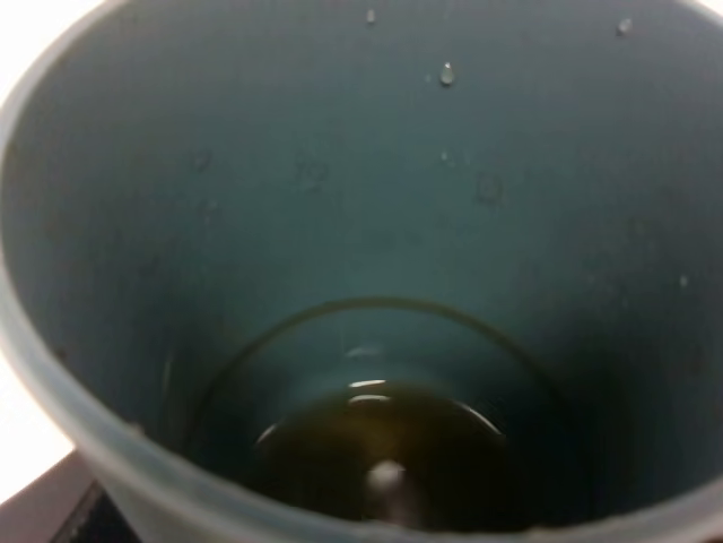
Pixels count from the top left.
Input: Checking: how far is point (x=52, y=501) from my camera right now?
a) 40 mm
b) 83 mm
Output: b
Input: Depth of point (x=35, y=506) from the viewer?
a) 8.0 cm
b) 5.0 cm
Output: a
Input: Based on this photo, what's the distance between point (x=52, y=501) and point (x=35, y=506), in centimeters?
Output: 0.3 cm
